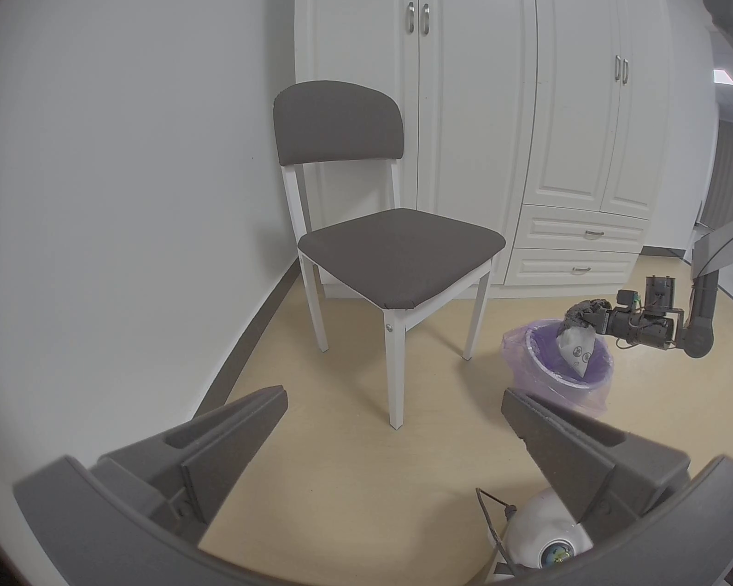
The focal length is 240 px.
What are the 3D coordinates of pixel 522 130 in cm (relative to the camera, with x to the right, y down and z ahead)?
(51.6, -54.2, 58.3)

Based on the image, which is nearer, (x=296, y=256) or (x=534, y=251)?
(x=534, y=251)

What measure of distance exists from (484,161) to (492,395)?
0.760 metres

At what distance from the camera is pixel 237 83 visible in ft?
1.958

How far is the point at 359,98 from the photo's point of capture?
507 millimetres

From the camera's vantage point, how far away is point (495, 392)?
627 millimetres

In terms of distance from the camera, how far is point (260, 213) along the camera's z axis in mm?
889

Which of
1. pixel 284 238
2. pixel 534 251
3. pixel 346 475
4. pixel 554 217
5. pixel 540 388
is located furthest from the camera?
pixel 284 238

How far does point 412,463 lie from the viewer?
0.502 m

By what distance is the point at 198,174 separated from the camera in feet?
1.800

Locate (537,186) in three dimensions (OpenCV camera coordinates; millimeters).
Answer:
(620, -385, 681)

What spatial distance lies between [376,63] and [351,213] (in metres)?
0.519

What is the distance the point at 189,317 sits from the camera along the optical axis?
1.848 ft

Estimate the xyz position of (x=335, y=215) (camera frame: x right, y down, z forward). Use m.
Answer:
(-0.120, -0.287, 0.853)

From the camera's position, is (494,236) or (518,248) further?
(518,248)

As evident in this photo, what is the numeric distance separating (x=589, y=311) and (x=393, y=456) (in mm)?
567

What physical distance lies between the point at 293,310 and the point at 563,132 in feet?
4.222

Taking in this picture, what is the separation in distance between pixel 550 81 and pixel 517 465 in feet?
3.814

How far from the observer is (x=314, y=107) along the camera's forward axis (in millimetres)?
456

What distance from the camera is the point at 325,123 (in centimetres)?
48.5

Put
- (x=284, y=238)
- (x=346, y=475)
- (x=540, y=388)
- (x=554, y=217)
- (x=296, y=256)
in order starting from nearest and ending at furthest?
(x=540, y=388) < (x=346, y=475) < (x=554, y=217) < (x=284, y=238) < (x=296, y=256)

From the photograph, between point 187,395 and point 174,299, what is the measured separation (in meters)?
0.251

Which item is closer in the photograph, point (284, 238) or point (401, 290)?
point (401, 290)
